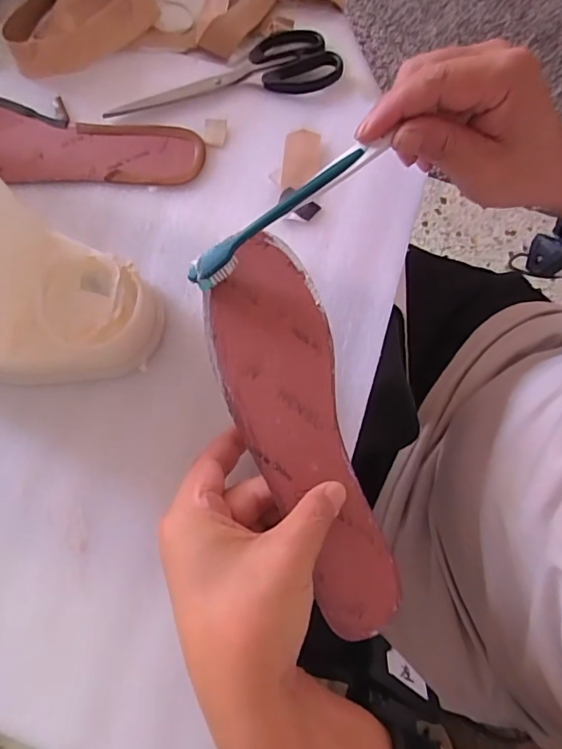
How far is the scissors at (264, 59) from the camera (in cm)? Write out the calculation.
Edges: (106, 111), (334, 83)
Physical size across the view ~ 19.4 cm
Size in pixels = sqrt((334 - 106)**2 + (111 - 83)**2) = 230 px
Focal length ~ 500 px
Distance from the camera = focal length * physical size / size in pixels = 500 * 19.4 / 230 = 42.2 cm
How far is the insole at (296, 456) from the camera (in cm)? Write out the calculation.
Edges: (242, 245), (370, 637)
Physical size across the view ~ 24.7 cm
Size in pixels = sqrt((370 - 242)**2 + (637 - 245)**2) = 412 px
Distance from the camera = focal length * physical size / size in pixels = 500 * 24.7 / 412 = 30.0 cm
